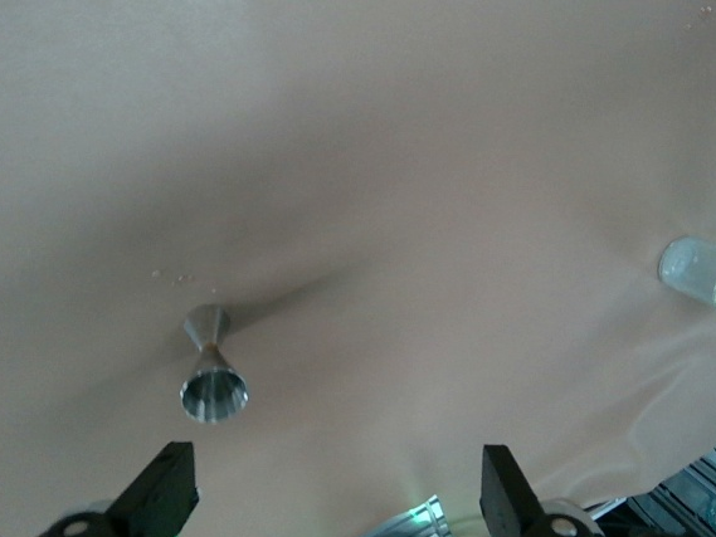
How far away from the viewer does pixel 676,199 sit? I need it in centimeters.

60.6 cm

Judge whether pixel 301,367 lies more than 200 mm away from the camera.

yes

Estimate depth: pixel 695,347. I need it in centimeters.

73.6 cm

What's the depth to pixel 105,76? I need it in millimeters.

367 mm

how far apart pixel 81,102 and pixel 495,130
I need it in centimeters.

36.6 cm

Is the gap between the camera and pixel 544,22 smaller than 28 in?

yes

